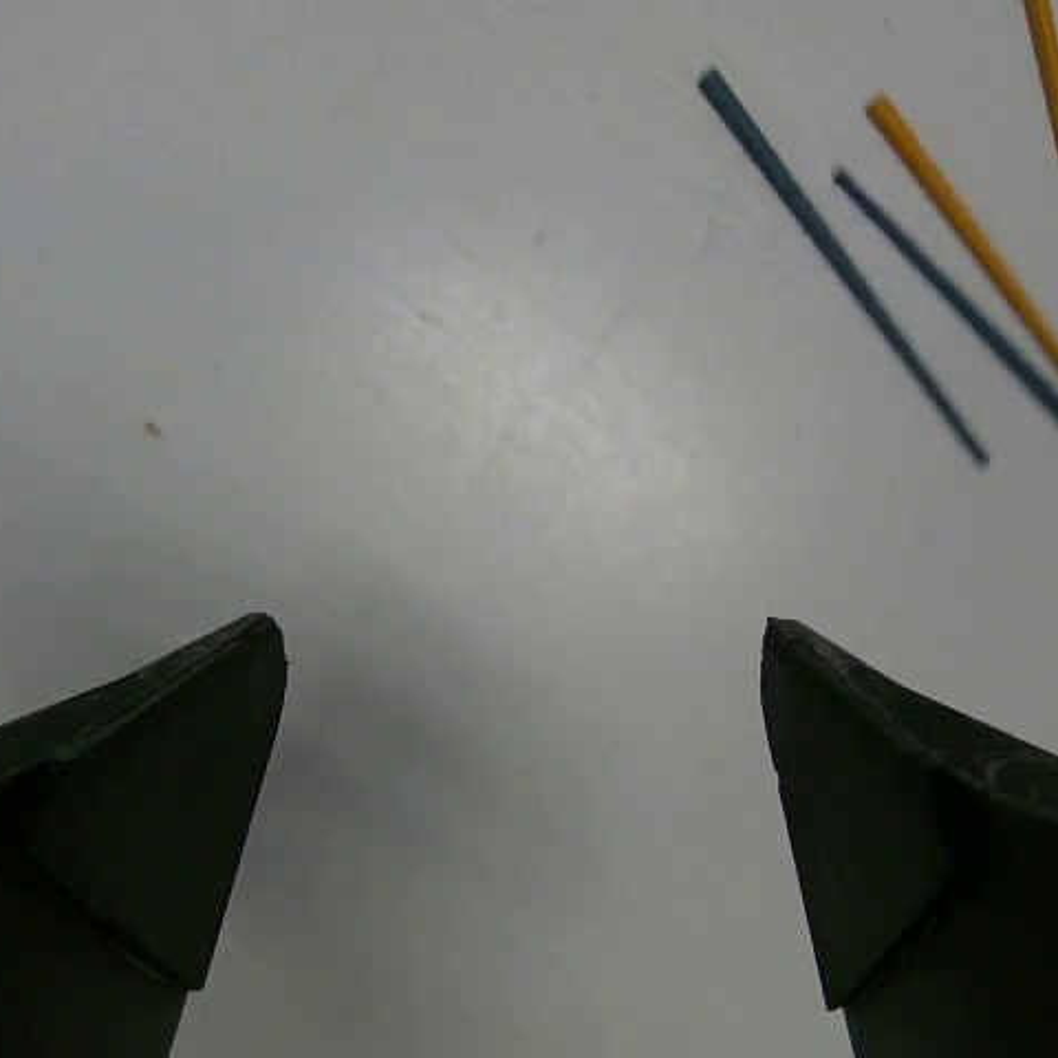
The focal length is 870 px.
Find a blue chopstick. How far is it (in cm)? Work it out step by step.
Position in the image: (715, 89)
Opposite edges: (703, 73), (986, 459)
Apparent span = sqrt((986 - 703)^2 + (459 - 73)^2) = 479 px
Real span ≈ 18.6 cm
Distance from the camera = focal length * real span / apparent span = 870 * 18.6 / 479 = 33.8 cm
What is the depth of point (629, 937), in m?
0.33
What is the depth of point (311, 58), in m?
0.30
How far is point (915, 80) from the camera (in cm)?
33.7
